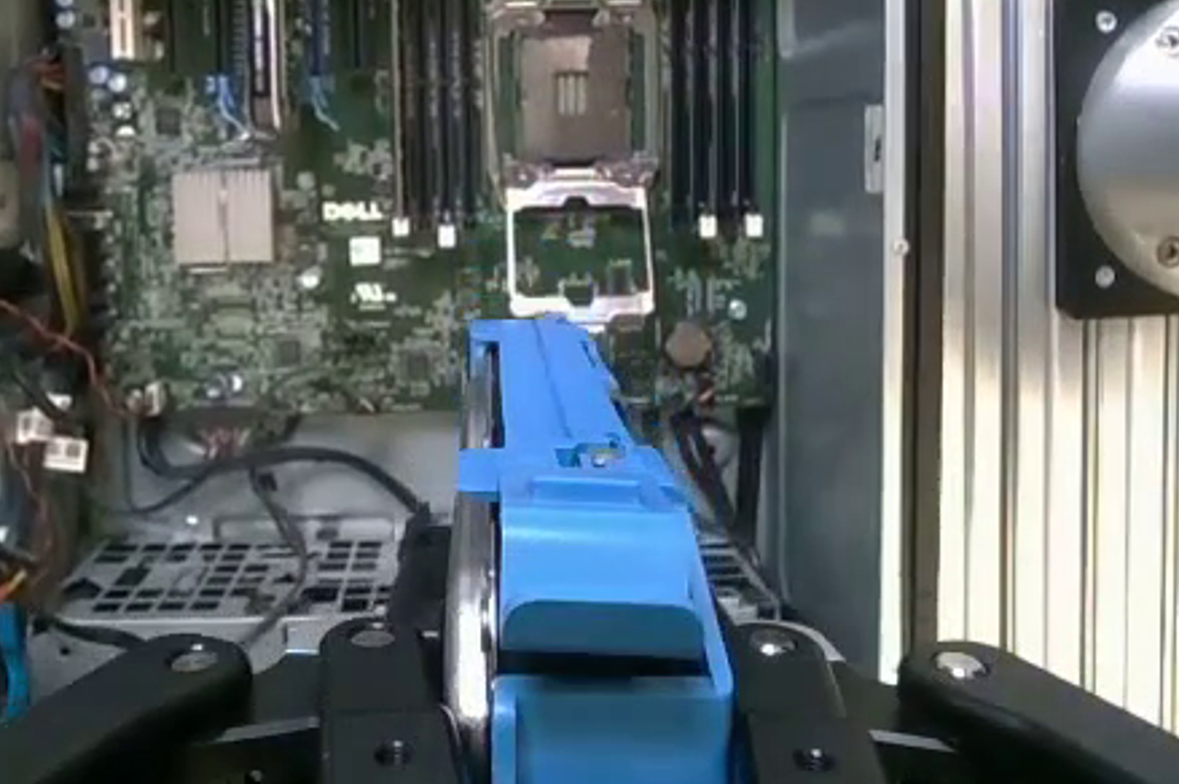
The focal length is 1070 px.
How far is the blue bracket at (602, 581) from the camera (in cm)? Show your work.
Real span ≈ 2.1 cm
Edge pixels: (497, 592), (705, 572)
Span in the image = sqrt((705 - 497)^2 + (592 - 572)^2) = 209 px
Distance = focal length * real span / span in the image = 1070 * 2.1 / 209 = 10.8 cm
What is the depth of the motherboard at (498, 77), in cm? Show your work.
Real span ≈ 31.7 cm
Edge pixels: (72, 85), (770, 72)
Span in the image = sqrt((770 - 72)^2 + (85 - 72)^2) = 698 px
Distance = focal length * real span / span in the image = 1070 * 31.7 / 698 = 48.6 cm
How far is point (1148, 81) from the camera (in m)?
0.472
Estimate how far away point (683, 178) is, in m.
0.483
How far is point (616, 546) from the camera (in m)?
0.111
